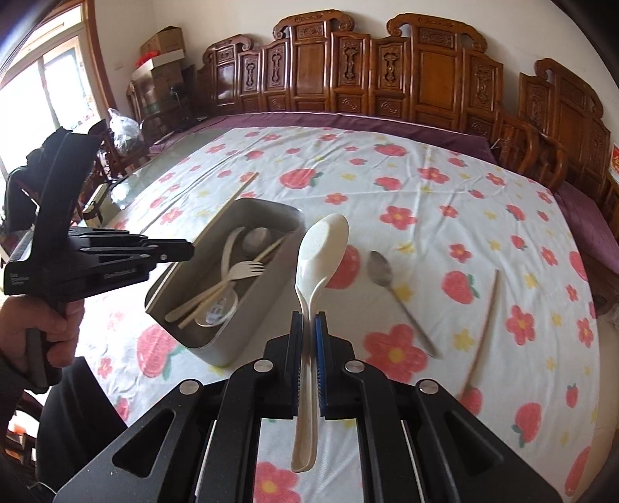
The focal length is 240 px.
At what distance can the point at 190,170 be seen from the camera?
56.6 centimetres

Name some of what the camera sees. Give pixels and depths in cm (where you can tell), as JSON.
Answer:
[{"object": "window", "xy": [35, 77]}, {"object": "brown chopstick", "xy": [485, 325], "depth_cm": 21.4}, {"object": "tray", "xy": [248, 310], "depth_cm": 22.4}, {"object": "large cream plastic spoon", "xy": [321, 244], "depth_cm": 13.1}, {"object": "metal spoon", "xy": [381, 273], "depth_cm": 28.0}]

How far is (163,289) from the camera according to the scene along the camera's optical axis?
0.825ft

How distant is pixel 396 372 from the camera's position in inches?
7.99

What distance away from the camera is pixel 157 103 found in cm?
126.9

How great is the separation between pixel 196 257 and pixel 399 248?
0.888 feet

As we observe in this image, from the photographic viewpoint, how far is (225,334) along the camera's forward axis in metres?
0.200

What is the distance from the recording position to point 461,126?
851mm

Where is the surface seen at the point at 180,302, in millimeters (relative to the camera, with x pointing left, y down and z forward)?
(168, 54, 278)

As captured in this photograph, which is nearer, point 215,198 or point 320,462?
point 320,462

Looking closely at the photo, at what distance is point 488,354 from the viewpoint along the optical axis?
0.192 meters

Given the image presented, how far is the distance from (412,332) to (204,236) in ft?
0.914

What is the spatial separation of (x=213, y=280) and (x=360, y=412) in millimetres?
278

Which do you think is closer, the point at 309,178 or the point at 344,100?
the point at 309,178

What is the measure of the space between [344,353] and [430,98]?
1.277m

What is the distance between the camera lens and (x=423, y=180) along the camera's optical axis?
408 millimetres

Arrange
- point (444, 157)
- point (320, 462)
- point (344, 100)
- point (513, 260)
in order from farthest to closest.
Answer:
point (344, 100) > point (444, 157) > point (513, 260) > point (320, 462)

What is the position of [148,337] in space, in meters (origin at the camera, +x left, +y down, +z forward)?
(0.210, 0.101, 0.252)
